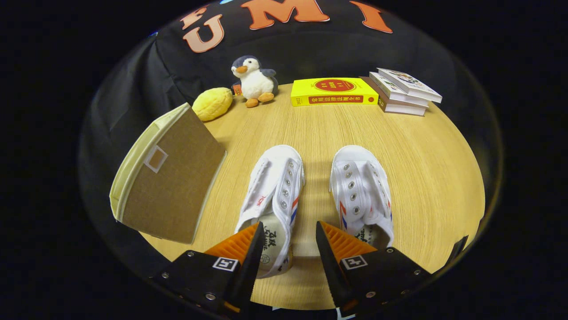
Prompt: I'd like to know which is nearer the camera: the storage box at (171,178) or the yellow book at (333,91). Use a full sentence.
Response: Between the storage box at (171,178) and the yellow book at (333,91), the one more in the foreground is the storage box.

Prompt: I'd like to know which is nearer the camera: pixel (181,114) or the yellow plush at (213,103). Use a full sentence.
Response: Between pixel (181,114) and the yellow plush at (213,103), the one more in the foreground is pixel (181,114).

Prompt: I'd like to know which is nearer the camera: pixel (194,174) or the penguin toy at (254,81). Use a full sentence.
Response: Between pixel (194,174) and the penguin toy at (254,81), the one more in the foreground is pixel (194,174).

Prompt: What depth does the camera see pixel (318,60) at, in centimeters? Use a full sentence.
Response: From where the picture was taken, pixel (318,60) is about 45.7 cm away.

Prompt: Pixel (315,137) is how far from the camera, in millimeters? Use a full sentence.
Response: Along the camera's viewing axis, pixel (315,137) is 301 mm out.

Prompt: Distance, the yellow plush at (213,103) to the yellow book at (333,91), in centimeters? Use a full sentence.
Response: The yellow book at (333,91) lies at a distance from the yellow plush at (213,103) of about 38.9 cm.

